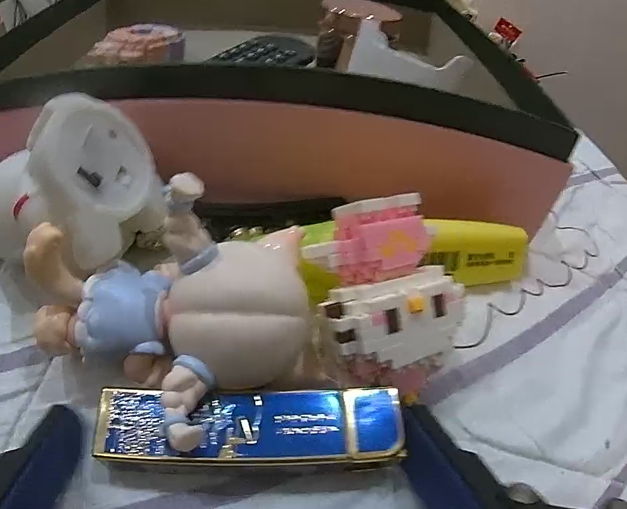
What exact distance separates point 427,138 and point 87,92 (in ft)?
0.393

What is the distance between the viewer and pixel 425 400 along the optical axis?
11.4cm

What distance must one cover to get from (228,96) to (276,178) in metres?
0.036

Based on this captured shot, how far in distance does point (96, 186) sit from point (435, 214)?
12.4 cm

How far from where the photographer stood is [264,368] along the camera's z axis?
0.096 metres

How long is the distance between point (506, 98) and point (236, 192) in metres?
0.147

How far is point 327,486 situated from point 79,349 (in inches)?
2.96

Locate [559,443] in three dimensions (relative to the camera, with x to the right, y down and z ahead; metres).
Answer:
(0.086, 0.058, 0.108)

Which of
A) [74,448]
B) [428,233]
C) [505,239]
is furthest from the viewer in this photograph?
[505,239]

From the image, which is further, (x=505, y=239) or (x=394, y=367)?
(x=505, y=239)

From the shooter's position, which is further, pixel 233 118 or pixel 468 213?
pixel 468 213

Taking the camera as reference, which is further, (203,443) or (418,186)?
(418,186)

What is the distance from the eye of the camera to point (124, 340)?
3.77 inches

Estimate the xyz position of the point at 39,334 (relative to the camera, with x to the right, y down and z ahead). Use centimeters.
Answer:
(-7.4, 2.1, 9.1)

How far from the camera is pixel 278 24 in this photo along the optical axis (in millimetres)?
306

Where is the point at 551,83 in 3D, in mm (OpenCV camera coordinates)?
(802, -570, 1098)

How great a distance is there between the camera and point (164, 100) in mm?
126

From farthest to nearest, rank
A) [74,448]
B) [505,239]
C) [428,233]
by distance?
[505,239]
[428,233]
[74,448]

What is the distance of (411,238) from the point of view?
111 millimetres

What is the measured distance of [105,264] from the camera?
10.3 cm

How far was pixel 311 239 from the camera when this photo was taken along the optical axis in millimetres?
128

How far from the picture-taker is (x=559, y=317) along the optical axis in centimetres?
14.4

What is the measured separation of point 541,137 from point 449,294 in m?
0.078
